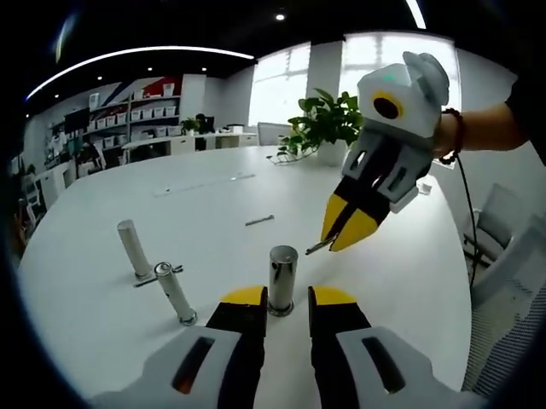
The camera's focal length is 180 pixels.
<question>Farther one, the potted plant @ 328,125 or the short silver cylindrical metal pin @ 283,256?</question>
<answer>the potted plant</answer>
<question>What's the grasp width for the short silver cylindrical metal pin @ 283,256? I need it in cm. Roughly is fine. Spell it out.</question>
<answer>two centimetres</answer>
